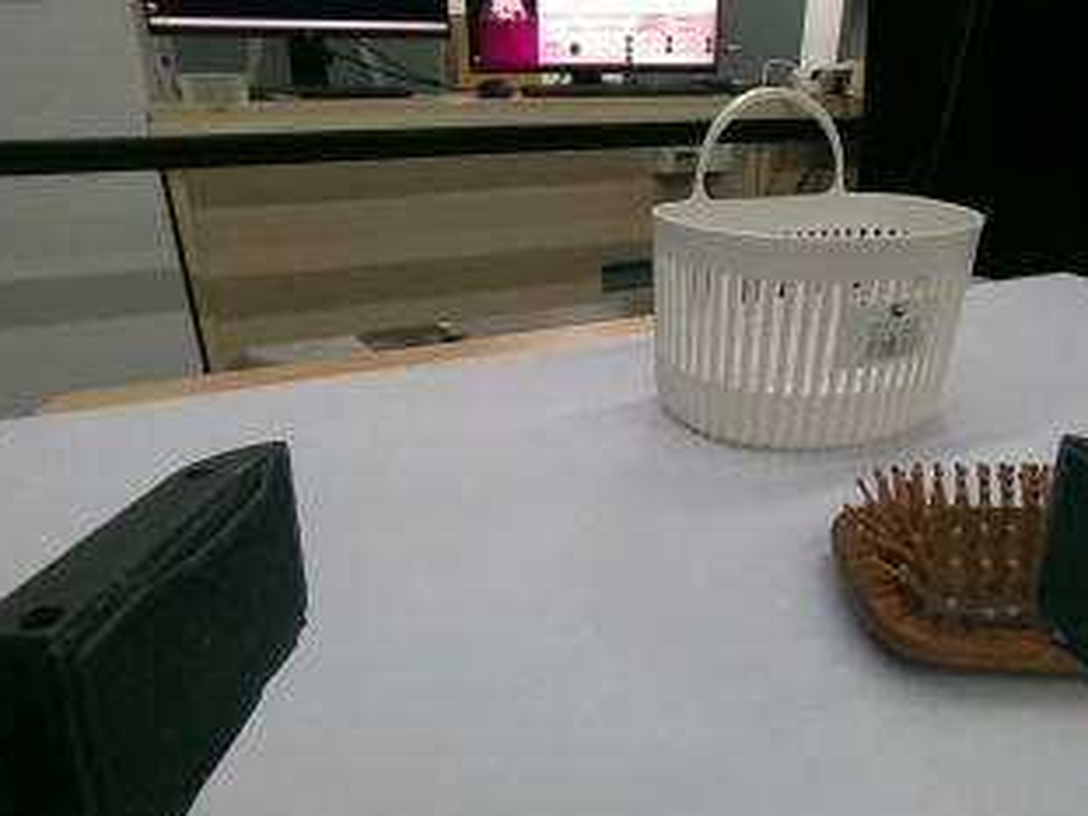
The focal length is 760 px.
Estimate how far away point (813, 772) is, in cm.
19.1
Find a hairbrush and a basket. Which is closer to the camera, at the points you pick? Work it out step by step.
Hairbrush: pixel (949, 562), depth ≈ 22.9 cm
Basket: pixel (816, 316), depth ≈ 32.1 cm
Comparison: 22.9 < 32.1
Closer: hairbrush
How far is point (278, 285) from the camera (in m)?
1.399
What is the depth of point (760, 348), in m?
0.331
